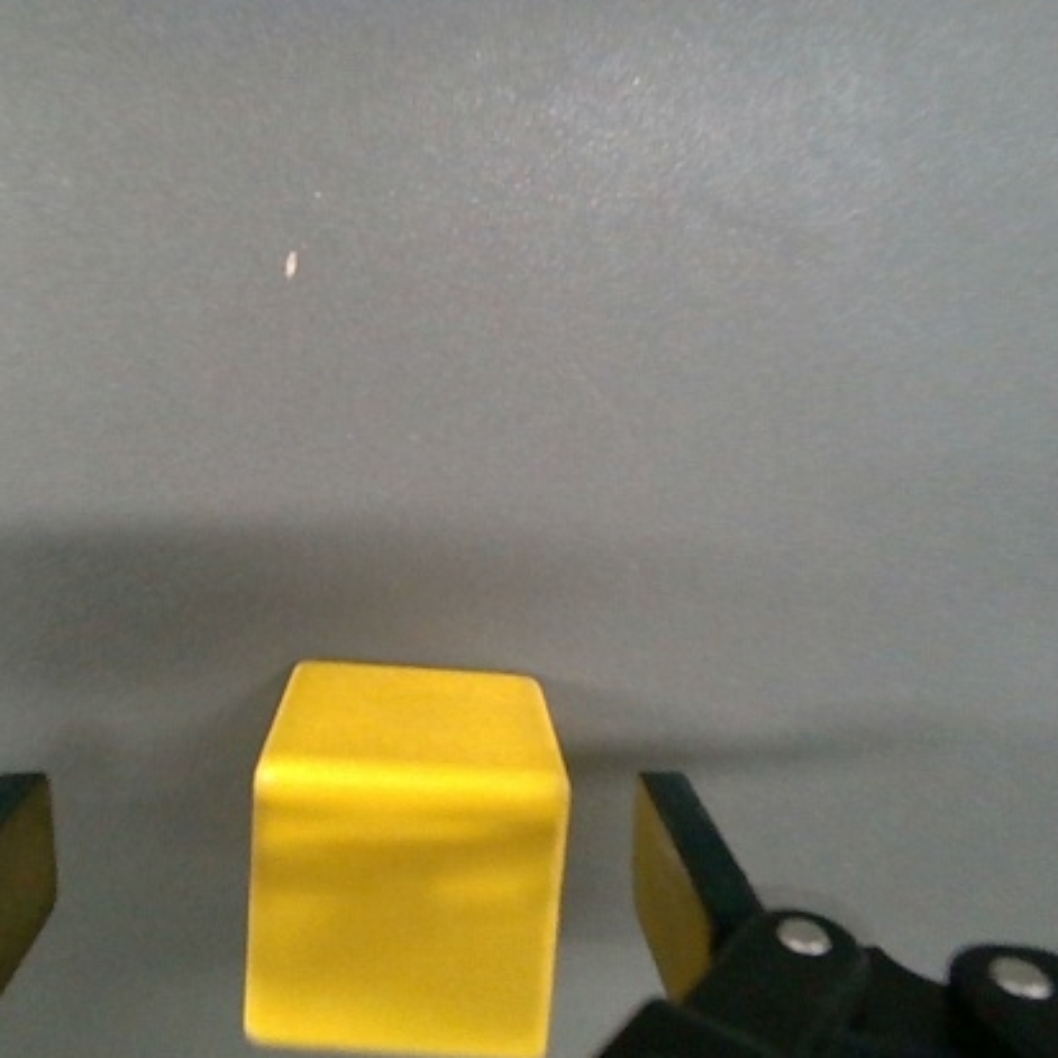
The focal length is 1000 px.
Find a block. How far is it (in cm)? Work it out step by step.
Position in the image: (408, 890)
Opposite edges: (251, 850), (563, 872)
Apparent size = √((563 - 251)² + (872 - 850)²) = 313 px
Physical size ≈ 4.8 cm
Depth = focal length × physical size / apparent size = 1000 × 4.8 / 313 = 15.3 cm
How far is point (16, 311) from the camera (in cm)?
19.1
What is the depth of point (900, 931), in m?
0.201
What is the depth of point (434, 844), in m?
0.151
